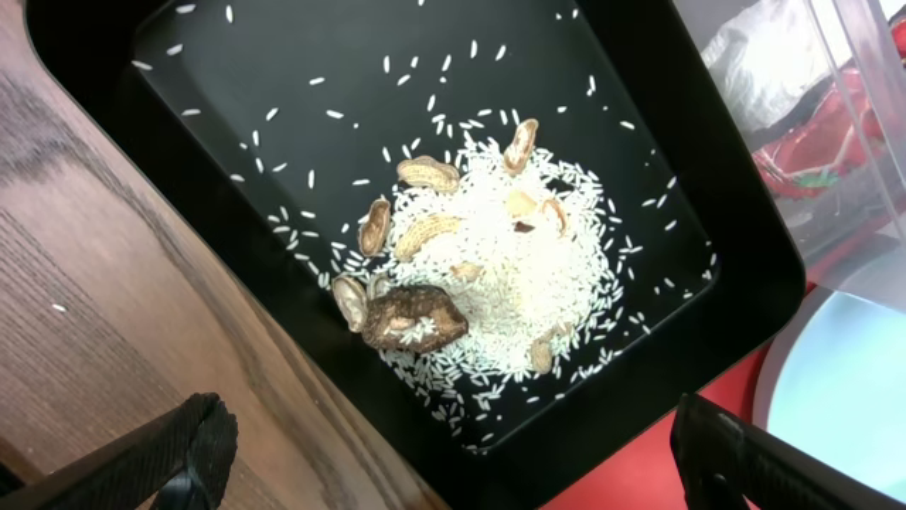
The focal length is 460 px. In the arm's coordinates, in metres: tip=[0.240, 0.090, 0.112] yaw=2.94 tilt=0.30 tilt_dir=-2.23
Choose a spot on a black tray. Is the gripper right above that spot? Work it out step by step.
Black tray: pixel (213, 128)
Where the gripper would land: (419, 290)
Error right in the image ≈ -0.084 m
Error up in the image ≈ 0.067 m
Image right, in the arm's axes = (cos(yaw), sin(yaw)) = (cos(2.94), sin(2.94)) = (-0.980, 0.200)
Image up, in the arm's axes = (-sin(yaw), cos(yaw)) = (-0.200, -0.980)
Move = error right × image right + error up × image up = -0.084 × (-0.980, 0.200) + 0.067 × (-0.200, -0.980) = (0.069, -0.082) m
Target = tip + move = (0.240, 0.090) + (0.069, -0.082) = (0.309, 0.008) m
Length of the move = √(0.069² + (-0.082)²) = 0.107 m
Lined up (within 0.02 m)? 0.107 ≥ 0.02, so no
